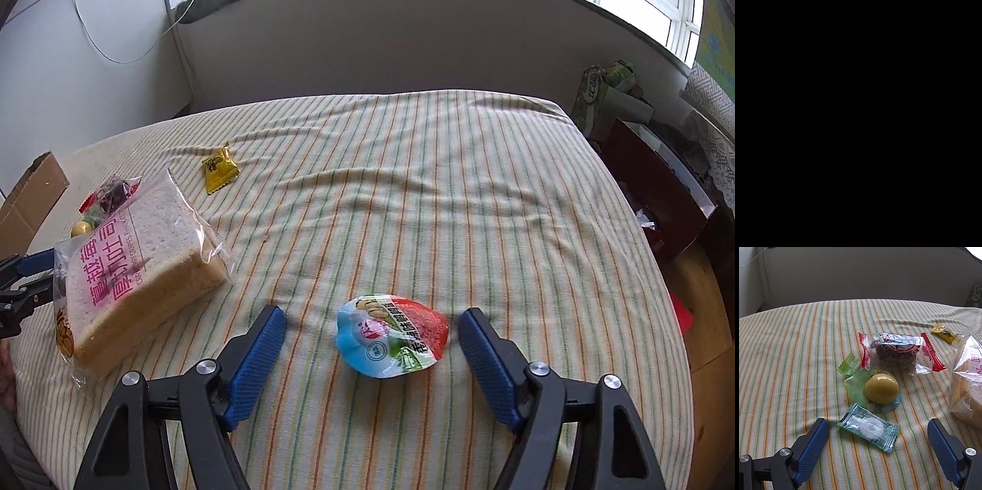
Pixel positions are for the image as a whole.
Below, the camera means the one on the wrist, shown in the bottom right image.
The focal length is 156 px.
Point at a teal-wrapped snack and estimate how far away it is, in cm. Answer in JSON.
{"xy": [868, 430], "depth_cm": 11.2}
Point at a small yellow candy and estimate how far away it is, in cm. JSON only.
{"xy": [945, 333], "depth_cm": 20.9}
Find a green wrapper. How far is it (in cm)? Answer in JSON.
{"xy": [879, 389], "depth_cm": 12.4}
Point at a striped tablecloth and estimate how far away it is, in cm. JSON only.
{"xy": [781, 363], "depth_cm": 14.4}
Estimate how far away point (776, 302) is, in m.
0.522
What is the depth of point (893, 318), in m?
0.224
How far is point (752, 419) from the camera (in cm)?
10.0
